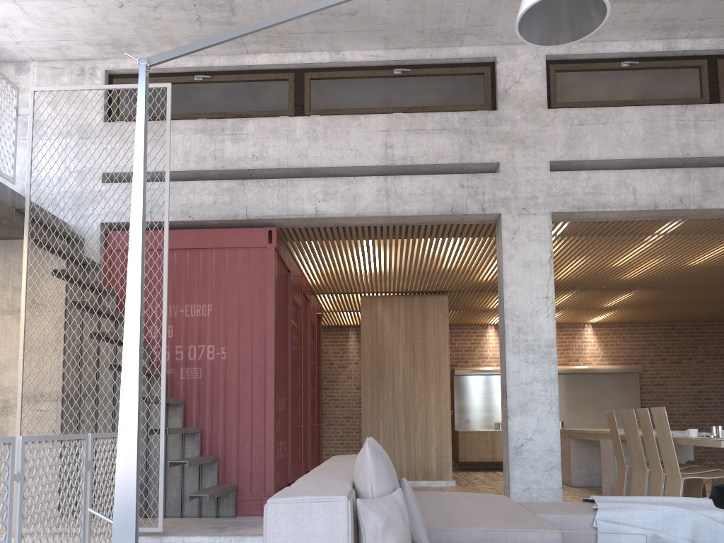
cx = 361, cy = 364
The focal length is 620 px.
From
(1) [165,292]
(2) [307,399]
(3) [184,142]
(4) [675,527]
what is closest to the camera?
(4) [675,527]

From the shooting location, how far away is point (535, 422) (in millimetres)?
6339

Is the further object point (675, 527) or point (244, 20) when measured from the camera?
point (244, 20)

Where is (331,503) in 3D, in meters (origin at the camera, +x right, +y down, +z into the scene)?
(-0.12, 0.53, 2.37)

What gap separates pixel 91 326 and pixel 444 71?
4720mm

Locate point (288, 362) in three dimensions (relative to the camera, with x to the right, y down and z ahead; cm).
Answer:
(-91, -3, 768)

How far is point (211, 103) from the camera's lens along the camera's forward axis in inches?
272

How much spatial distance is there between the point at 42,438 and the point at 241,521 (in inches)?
101

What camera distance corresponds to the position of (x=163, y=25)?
6.34 meters

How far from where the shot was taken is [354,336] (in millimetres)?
14461

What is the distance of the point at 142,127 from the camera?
9.09 feet

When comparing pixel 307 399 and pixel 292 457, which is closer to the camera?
pixel 292 457

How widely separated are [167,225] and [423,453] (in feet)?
19.7

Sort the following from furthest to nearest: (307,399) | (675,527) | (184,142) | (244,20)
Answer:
(307,399), (184,142), (244,20), (675,527)

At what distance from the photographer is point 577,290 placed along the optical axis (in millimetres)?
10548

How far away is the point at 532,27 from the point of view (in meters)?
3.11

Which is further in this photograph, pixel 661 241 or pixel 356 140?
pixel 661 241

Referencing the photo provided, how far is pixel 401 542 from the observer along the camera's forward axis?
2556mm

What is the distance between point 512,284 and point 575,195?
1165mm

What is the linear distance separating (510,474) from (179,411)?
3.50 m

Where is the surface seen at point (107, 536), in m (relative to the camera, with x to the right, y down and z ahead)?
(-2.02, 1.37, 4.93)

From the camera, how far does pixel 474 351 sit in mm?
14317

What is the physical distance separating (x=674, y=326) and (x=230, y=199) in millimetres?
11409
